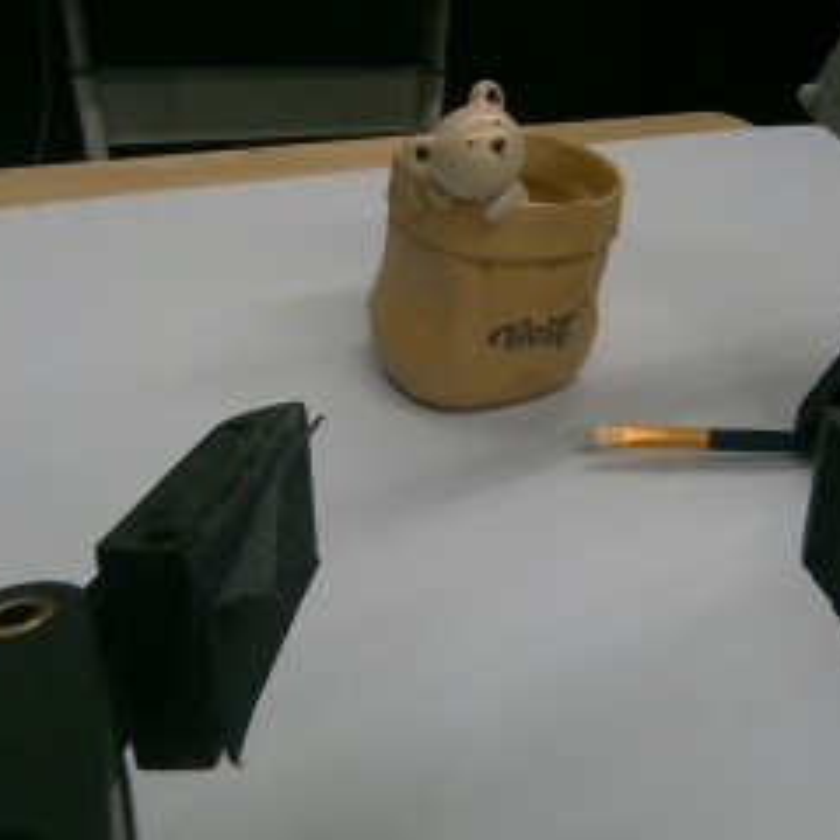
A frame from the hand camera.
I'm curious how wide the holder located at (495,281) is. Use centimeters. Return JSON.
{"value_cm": 7.6}
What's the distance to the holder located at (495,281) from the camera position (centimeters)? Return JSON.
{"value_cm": 23.9}
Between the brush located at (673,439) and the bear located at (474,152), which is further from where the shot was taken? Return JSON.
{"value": "brush"}
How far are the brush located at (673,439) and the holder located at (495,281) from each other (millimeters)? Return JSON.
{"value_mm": 83}
